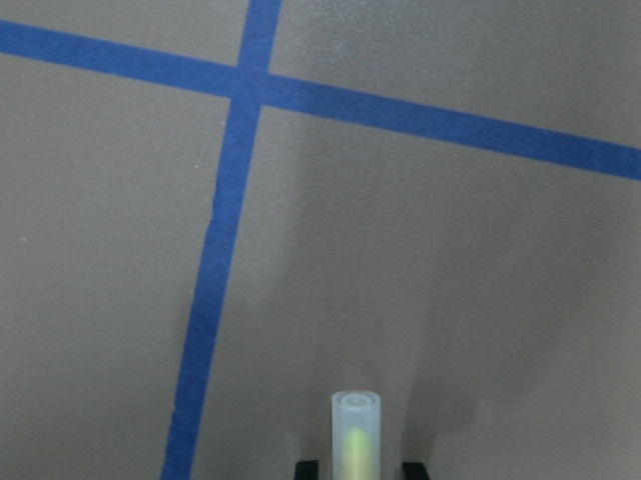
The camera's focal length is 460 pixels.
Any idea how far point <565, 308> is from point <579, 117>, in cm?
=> 6.4 cm.
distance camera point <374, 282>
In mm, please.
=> 156 mm.
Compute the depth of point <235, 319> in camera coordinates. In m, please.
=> 0.157 m.
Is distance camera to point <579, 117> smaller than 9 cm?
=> Nope.
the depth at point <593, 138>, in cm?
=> 15.2 cm.
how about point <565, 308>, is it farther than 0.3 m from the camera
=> Nope.
